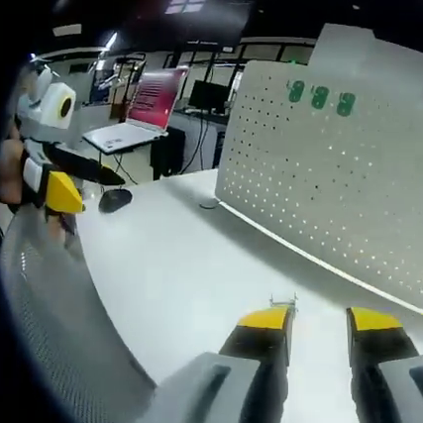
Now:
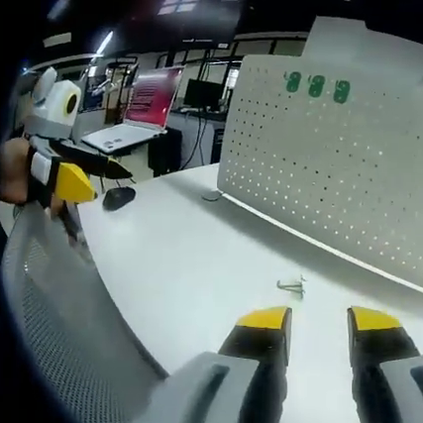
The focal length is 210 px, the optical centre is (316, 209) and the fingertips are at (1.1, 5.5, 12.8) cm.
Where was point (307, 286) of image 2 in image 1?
[301, 304]
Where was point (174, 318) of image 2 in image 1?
[167, 326]
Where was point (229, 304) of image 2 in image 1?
[221, 313]
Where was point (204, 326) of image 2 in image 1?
[197, 334]
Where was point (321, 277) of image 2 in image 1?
[315, 296]
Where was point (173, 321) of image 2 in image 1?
[166, 329]
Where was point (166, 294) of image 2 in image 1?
[159, 302]
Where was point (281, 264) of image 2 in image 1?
[276, 279]
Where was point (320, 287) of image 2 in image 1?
[314, 305]
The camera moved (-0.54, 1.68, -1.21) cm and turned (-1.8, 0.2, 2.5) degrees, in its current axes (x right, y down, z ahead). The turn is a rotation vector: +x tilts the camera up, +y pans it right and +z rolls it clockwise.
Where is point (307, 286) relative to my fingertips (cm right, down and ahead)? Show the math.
Same point in image 1: (301, 304)
Lens distortion: too large to triangulate
Estimated depth ≈ 34.1 cm
Right of the camera ≈ -1.5 cm
Down from the camera ≈ 13.0 cm
Offset = (right, down, depth) − fingertips = (-1.5, 13.0, 34.1) − (1.1, 5.5, 12.8) = (-2.6, 7.5, 21.3) cm
Between the fingers? no
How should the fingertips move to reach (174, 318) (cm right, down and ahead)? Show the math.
Same point in image 1: (167, 326)
Lens distortion: too large to triangulate
Estimated depth ≈ 20.1 cm
Right of the camera ≈ -18.7 cm
Down from the camera ≈ 14.3 cm
Offset = (right, down, depth) − fingertips = (-18.7, 14.3, 20.1) − (1.1, 5.5, 12.8) = (-19.8, 8.8, 7.3) cm
Between the fingers? no
